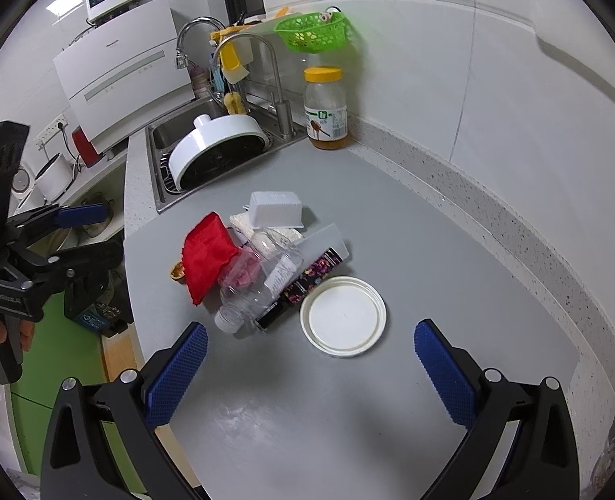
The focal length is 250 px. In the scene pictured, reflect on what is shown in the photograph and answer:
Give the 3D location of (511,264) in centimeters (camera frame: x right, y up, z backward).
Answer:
(31.9, -2.1, -29.1)

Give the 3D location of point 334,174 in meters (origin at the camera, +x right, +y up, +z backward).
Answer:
(0.050, 0.139, -0.446)

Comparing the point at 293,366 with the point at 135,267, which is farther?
the point at 135,267

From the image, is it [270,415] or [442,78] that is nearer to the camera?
[270,415]

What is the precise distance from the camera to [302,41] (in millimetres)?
329

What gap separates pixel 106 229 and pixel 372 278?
59.68 inches

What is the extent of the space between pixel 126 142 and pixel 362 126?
3.644 feet

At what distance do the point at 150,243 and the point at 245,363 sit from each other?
29.5 centimetres

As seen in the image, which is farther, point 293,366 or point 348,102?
point 348,102

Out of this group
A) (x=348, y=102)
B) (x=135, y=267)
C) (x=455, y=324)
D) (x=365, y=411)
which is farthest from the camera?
(x=348, y=102)

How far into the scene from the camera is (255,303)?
305 millimetres

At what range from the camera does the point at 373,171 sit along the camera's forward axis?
441 millimetres

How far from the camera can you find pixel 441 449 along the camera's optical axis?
0.173 m

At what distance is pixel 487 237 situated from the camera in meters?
0.326

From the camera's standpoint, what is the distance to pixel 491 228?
0.322 m

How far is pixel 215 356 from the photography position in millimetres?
269

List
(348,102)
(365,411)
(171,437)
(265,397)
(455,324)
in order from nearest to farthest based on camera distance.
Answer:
(365,411) < (265,397) < (455,324) < (348,102) < (171,437)

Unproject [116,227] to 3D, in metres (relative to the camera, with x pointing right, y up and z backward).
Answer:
(-1.085, 0.130, -1.107)

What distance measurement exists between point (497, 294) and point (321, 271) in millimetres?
253

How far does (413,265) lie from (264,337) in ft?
0.703

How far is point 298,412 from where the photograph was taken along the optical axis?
225mm

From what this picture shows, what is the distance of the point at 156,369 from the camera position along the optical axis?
6.9 cm

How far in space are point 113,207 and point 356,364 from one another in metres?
1.658
